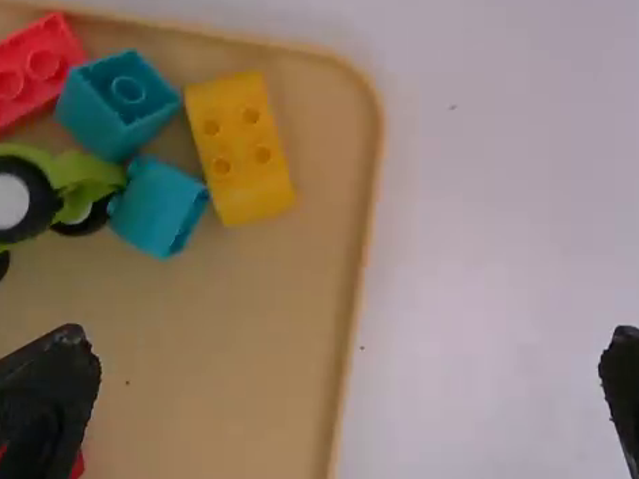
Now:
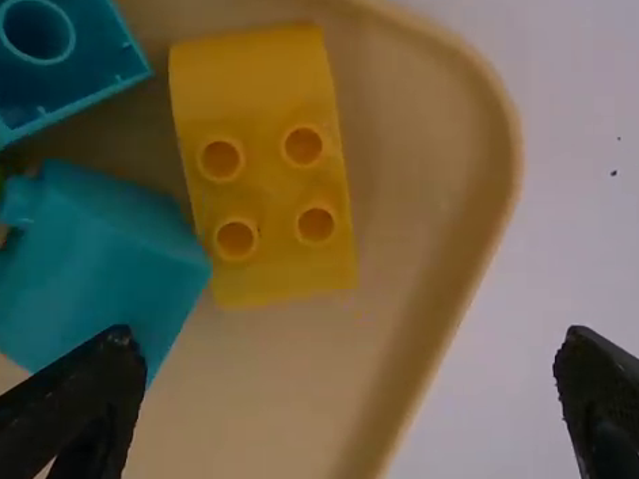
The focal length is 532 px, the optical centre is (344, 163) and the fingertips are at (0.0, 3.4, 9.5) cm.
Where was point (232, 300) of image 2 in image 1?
[228, 204]
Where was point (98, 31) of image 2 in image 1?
[154, 87]
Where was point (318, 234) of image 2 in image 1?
[263, 159]
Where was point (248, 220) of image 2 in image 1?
[227, 157]
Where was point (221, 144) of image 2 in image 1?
[211, 121]
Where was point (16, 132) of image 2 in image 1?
[128, 127]
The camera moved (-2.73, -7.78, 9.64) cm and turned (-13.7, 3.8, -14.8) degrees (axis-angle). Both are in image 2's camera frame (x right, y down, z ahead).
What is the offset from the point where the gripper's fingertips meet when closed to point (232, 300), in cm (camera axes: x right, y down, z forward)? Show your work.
In image 1: (228, 204)
Lens distortion: small
Corrected for the turn = (228, 204) rotated by (13.7, -3.8, 14.8) degrees = (198, 40)
Shift in y = 40 - 300 = -260 px
Pixels from centre = 40 - 163 = -123 px
Depth = (focal length × move down - pixels from centre × move ahead) / shift = (532 × (-7.78) - (-123) × 9.64) / (-260) = (-4138.96 - (-1185.72)) / (-260) = -2953.24 / (-260) = 11.4 cm
Right of the camera = (x - centre x) × depth / focal length = (232 - 344) × 11.4 / 532 = -2.4 cm
Down from the camera = (y - centre y) × depth / focal length = (300 - 163) × 11.4 / 532 = 2.9 cm
Offset = (right, down, depth) - fingertips = (-2.4, 2.9, 11.4) - (0.0, 3.4, 9.5) = (-2.4, -0.5, 1.9) cm
Would the fingertips close on that exact spot? no
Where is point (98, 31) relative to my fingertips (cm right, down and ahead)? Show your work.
In image 1: (154, 87)
Lens distortion: small
Corrected for the turn = (154, 87) rotated by (13.7, -3.8, 14.8) degrees = (143, -110)
Shift in y = -110 - 31 = -141 px
Pixels from centre = -110 - 163 = -273 px
Depth = (focal length × move down - pixels from centre × move ahead) / shift = (532 × (-7.78) - (-273) × 9.64) / (-141) = (-4138.96 - (-2631.72)) / (-141) = -1507.24 / (-141) = 10.7 cm
Right of the camera = (x - centre x) × depth / focal length = (98 - 344) × 10.7 / 532 = -4.9 cm
Down from the camera = (y - centre y) × depth / focal length = (31 - 163) × 10.7 / 532 = -2.7 cm
Offset = (right, down, depth) - fingertips = (-4.9, -2.7, 10.7) - (0.0, 3.4, 9.5) = (-4.9, -6.1, 1.2) cm
Would the fingertips close on that exact spot? no
